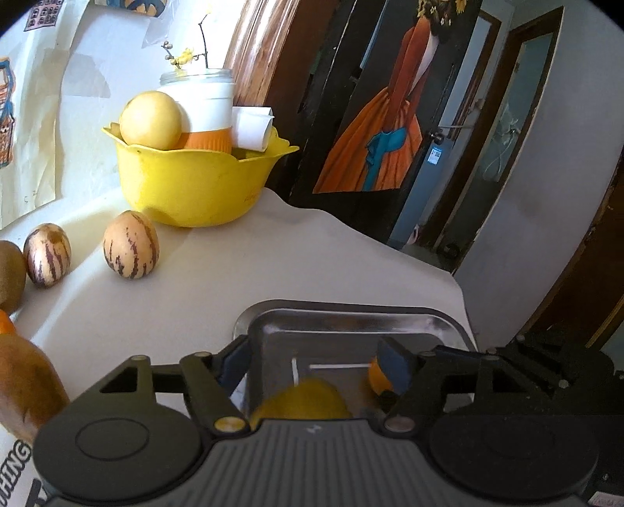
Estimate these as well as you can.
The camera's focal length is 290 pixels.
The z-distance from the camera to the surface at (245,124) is 30 cm.
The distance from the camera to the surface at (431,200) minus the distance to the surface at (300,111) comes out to 161 cm.
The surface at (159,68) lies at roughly 26 cm from the camera.
